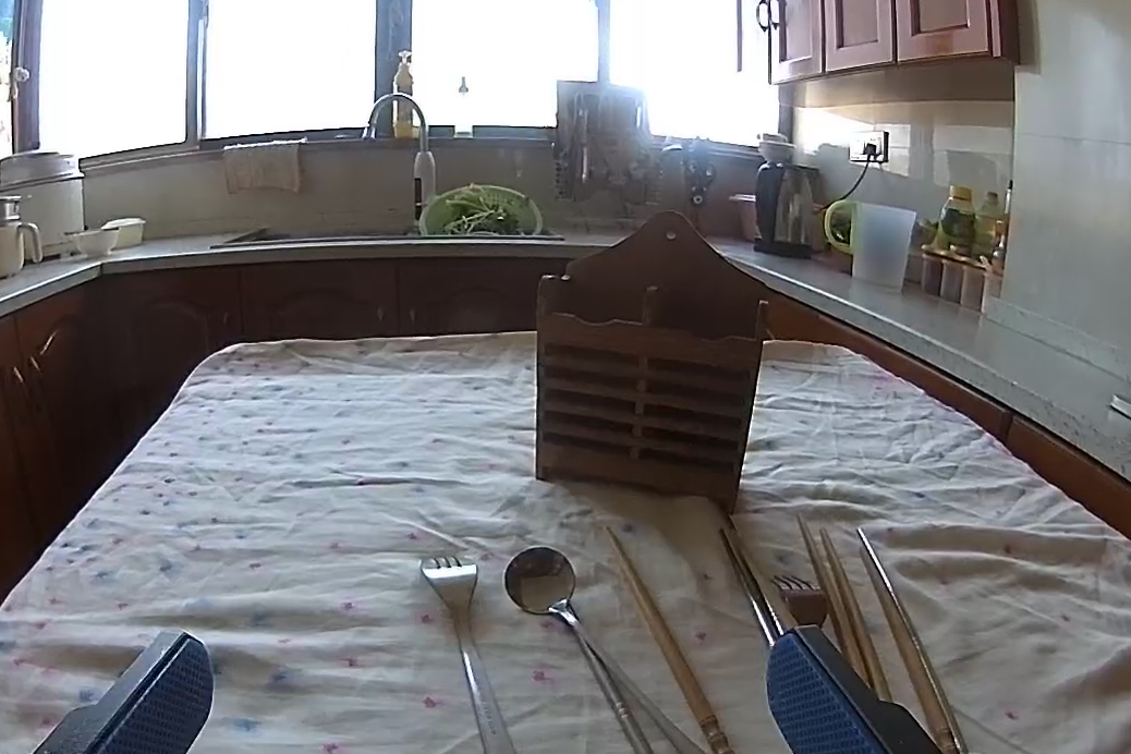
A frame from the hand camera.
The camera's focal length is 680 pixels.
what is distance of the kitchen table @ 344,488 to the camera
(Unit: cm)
About 44.7 cm
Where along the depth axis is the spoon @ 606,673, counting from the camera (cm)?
About 28.4 cm
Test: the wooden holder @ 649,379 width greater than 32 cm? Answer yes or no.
No
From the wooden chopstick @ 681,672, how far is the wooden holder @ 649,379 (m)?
About 0.198 m
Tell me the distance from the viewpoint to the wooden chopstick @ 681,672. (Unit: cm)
About 28.2 cm
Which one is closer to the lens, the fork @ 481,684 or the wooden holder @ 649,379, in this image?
The fork
